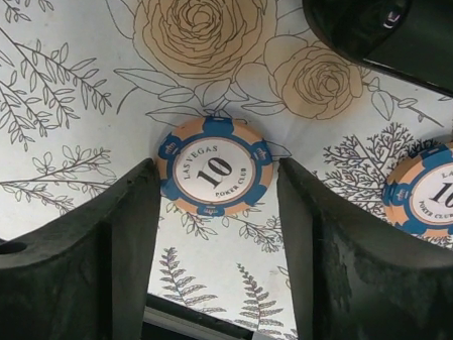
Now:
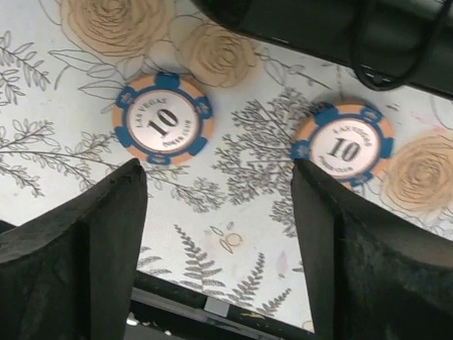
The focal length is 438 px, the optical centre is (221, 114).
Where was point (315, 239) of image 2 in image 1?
on the gripper
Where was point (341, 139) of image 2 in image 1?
[448, 184]
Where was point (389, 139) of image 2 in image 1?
out of view
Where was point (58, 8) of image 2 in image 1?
[131, 19]
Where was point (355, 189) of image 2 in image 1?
[447, 233]
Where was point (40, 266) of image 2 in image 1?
on the gripper
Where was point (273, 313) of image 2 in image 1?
out of view
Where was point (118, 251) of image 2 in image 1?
on the gripper
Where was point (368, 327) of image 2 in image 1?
on the gripper
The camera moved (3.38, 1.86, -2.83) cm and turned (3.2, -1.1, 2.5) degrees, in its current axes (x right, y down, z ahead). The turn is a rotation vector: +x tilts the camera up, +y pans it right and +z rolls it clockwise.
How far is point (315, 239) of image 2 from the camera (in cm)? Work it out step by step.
In image 1: it moves with the camera, so can't triangulate
Depth ~ 11.3 cm
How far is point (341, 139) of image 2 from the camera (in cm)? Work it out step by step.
In image 1: (448, 184)
Lens distortion: small
With the camera's turn undone = (448, 184) rotated by (-3.2, 1.1, -2.5) degrees = (465, 200)
Disparity in x = 465 - 341 = 124 px
Pixels from centre = 465 - 221 = 244 px
Depth = (focal length * move right - pixels from centre * move ahead) / disparity = (438 * 3.38 - 244 * (-2.83)) / 124 = (1480.44 - (-690.52)) / 124 = 2170.96 / 124 = 17.5 cm
